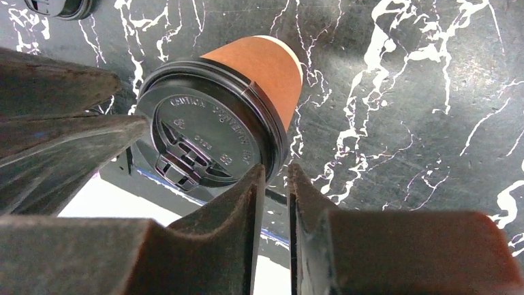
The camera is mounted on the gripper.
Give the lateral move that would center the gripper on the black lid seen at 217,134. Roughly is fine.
Left by 1 inch
